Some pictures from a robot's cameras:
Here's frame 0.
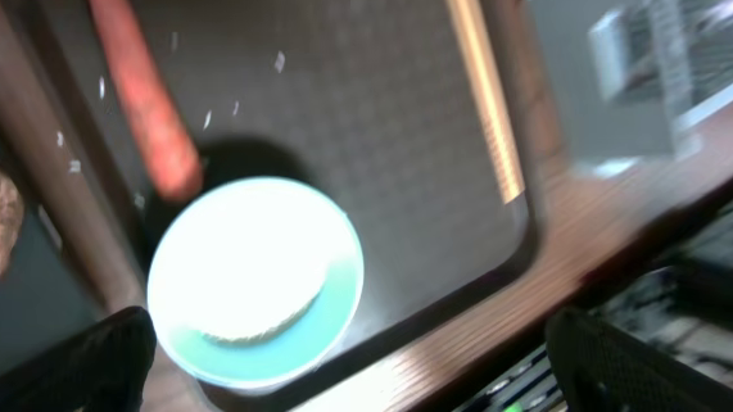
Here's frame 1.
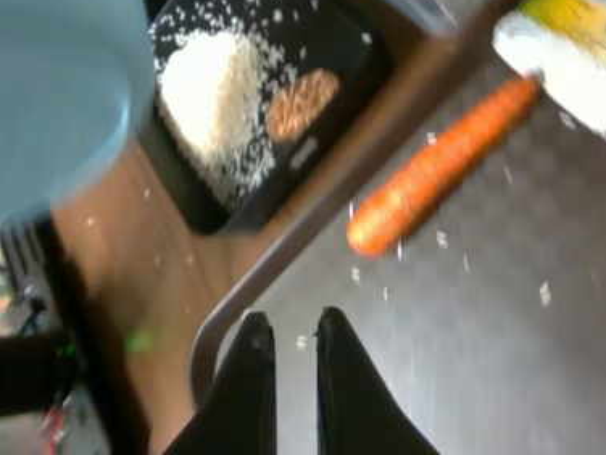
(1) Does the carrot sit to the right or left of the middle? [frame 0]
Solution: left
